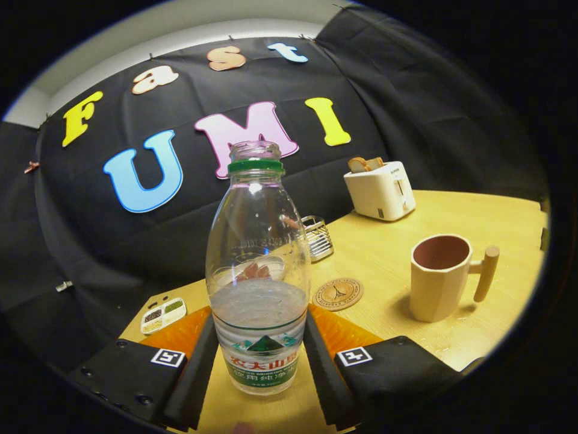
[INFO] Euclidean the bottle seen at [259, 270]–the small divided dish seen at [164, 315]: 18.9 in
[INFO] the bottle seen at [259, 270] observed depth: 3.5 in
[INFO] the toaster seen at [380, 190] distance to camera: 19.7 in
[INFO] additional distance the small divided dish seen at [164, 315] beyond the round coaster seen at [339, 293]: 2.4 in
[INFO] greater camera distance (the spot at pixel [208, 82], the spot at pixel [105, 275]): The spot at pixel [208, 82]
[INFO] camera proximity the spot at pixel [247, 336] vs the spot at pixel [216, 126]: The spot at pixel [247, 336]
[INFO] distance the toaster seen at [380, 190] to the round coaster seen at [339, 293]: 13.6 in
[INFO] the spot at pixel [184, 219] vs the spot at pixel [296, 178] nearer: The spot at pixel [184, 219]
